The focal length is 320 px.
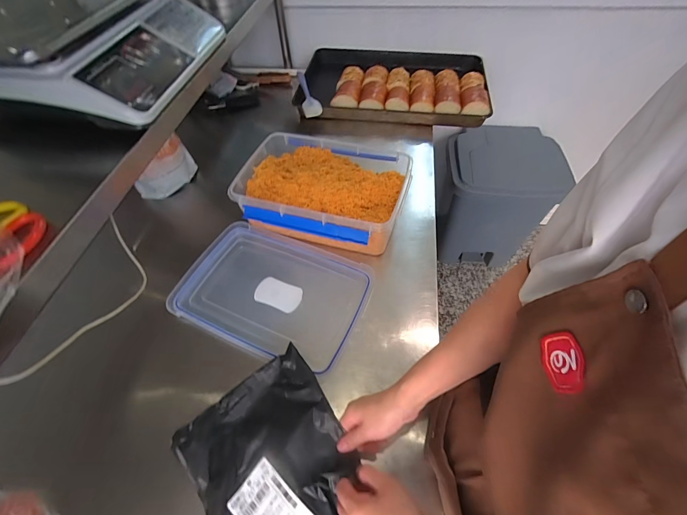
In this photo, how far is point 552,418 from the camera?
9.15 inches

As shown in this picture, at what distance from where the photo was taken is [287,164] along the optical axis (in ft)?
2.523

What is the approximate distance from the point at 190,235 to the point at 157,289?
0.196 metres

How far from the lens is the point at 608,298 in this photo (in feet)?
0.682

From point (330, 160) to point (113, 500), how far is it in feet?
2.703

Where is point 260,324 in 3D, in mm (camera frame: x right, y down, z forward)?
(-162, 131, 613)

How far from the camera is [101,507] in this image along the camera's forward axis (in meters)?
0.594

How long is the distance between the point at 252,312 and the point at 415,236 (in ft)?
1.278

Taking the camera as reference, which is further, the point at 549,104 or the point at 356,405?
the point at 549,104

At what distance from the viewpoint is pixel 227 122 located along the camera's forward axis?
1.203m

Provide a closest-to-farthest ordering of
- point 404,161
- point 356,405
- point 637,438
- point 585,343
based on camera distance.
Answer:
point 637,438 → point 585,343 → point 356,405 → point 404,161

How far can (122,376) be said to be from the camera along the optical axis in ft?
3.001

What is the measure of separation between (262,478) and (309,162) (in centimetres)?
62.9

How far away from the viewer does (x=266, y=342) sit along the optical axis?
23.49 inches

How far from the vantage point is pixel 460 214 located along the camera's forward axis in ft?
4.400

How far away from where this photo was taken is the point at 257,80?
119.3cm

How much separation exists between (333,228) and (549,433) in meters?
0.474

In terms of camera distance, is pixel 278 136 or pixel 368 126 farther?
pixel 368 126

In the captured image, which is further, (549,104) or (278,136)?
(549,104)

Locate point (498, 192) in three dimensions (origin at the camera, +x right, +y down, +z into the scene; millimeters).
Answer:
(585, -245, 1196)

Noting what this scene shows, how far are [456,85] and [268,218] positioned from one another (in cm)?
72.1

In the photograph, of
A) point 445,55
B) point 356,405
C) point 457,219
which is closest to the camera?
point 356,405

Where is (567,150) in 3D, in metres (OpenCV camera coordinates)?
(0.948, -0.454, 1.335)
